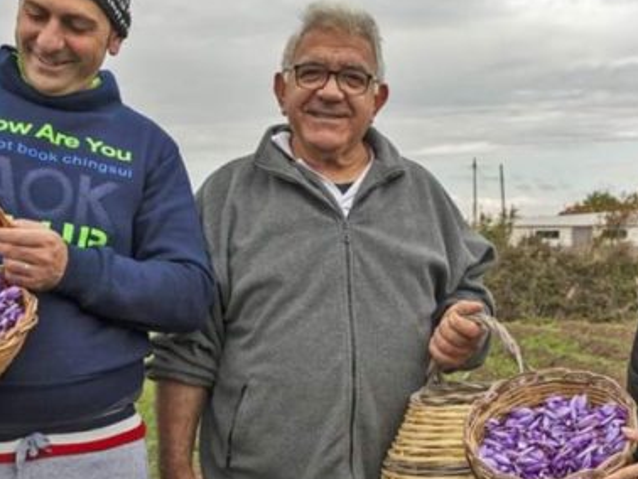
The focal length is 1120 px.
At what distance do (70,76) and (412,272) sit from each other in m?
0.90

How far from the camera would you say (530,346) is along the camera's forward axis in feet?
42.1

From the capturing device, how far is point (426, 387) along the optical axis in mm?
2468

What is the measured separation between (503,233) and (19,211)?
16.8m

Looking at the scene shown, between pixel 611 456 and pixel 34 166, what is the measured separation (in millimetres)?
1240

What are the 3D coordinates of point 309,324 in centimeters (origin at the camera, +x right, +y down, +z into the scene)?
(-2, 19, 253)

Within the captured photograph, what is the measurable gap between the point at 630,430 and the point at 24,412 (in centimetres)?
113

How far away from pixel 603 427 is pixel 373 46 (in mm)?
1055

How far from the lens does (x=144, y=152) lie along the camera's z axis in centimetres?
237

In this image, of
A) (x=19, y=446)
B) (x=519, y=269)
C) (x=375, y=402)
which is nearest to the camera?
(x=19, y=446)

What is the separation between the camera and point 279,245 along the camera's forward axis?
8.47ft

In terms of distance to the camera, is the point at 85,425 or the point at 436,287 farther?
the point at 436,287

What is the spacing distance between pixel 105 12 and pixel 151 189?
0.37 meters

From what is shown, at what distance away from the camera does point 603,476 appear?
6.57ft

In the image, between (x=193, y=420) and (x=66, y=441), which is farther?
(x=193, y=420)

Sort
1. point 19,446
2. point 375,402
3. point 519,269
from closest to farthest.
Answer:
point 19,446
point 375,402
point 519,269

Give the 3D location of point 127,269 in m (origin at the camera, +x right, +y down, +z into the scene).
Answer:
(-0.37, 0.06, 2.19)

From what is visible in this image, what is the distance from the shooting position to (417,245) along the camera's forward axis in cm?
265

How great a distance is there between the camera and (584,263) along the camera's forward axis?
17423 mm

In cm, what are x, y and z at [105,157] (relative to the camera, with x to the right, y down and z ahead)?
(-43, -17, 230)

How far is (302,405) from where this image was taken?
2.51m

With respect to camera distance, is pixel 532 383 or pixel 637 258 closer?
pixel 532 383

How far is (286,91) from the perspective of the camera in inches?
105
